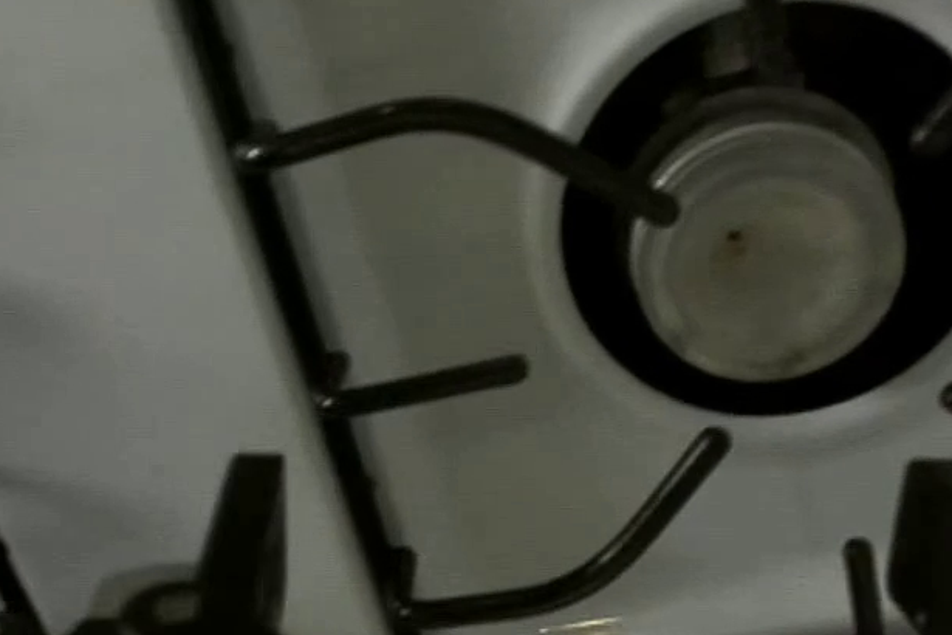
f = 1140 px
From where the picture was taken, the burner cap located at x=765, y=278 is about 26 centimetres away.
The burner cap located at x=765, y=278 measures 6 centimetres across.
